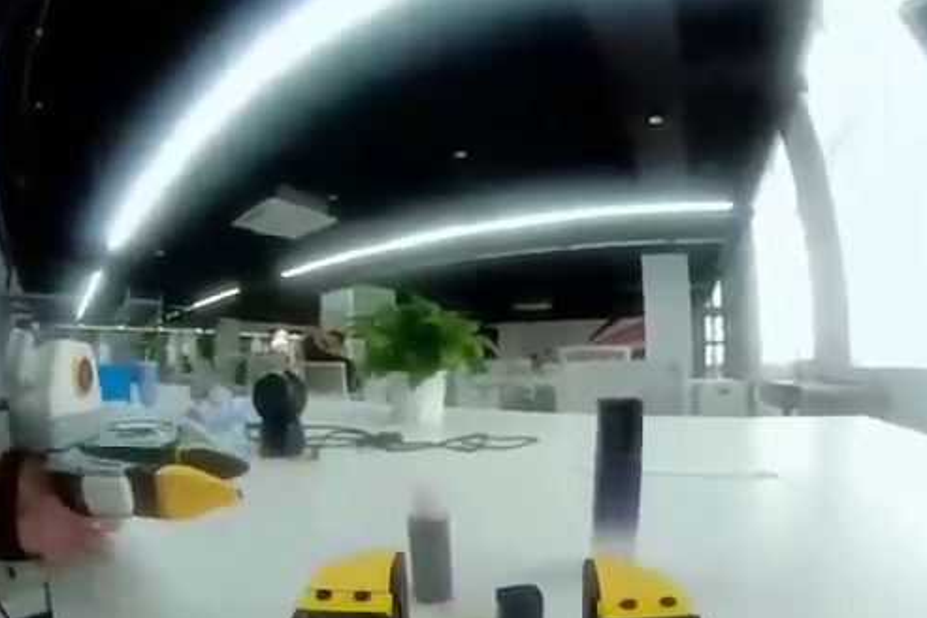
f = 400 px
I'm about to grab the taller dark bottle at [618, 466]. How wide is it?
approximately 31 millimeters
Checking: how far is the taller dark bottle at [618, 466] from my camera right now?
approximately 249 millimeters
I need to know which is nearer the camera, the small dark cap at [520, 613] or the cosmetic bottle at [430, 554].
the small dark cap
